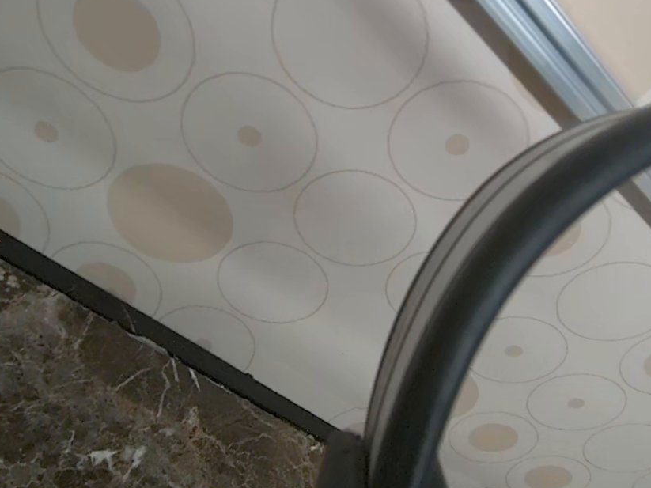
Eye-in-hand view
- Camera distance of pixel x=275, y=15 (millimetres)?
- Roughly 337 millimetres from the viewpoint.
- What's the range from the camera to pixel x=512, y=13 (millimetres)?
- Around 277 millimetres.
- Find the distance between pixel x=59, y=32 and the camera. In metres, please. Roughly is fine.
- Maybe 0.37 metres.
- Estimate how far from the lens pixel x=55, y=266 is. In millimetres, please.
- Looks like 509 millimetres.
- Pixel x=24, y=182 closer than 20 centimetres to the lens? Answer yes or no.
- No.
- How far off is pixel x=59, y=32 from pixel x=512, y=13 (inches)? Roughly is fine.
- I get 12 inches.
